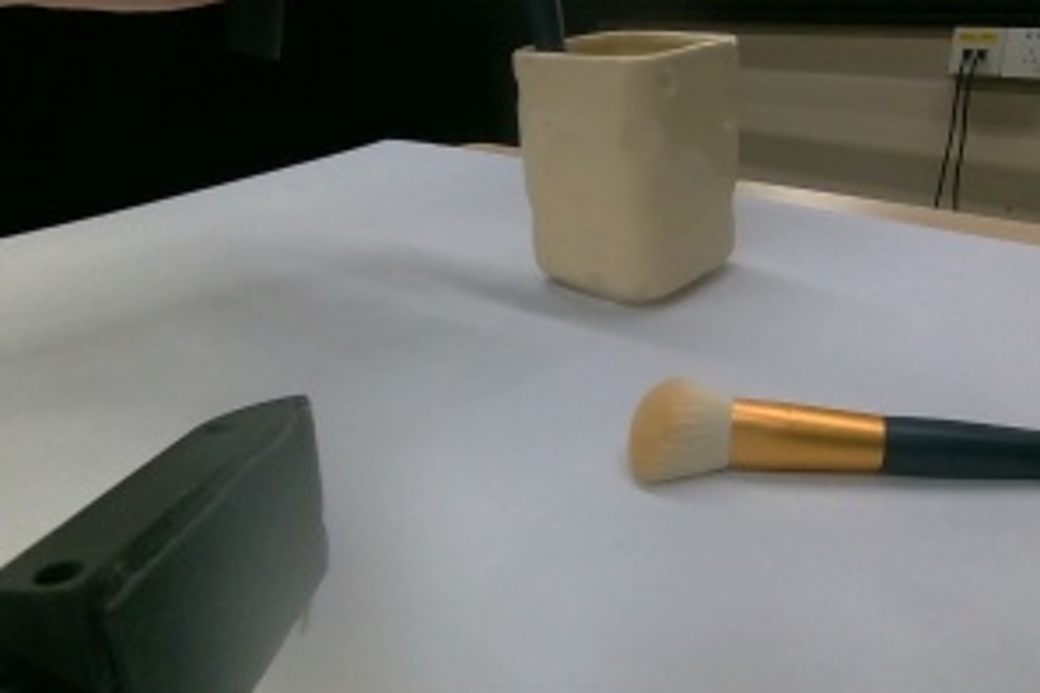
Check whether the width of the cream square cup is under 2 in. No
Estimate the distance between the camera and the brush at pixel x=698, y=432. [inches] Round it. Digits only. 9
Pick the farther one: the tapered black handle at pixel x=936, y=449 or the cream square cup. cream square cup
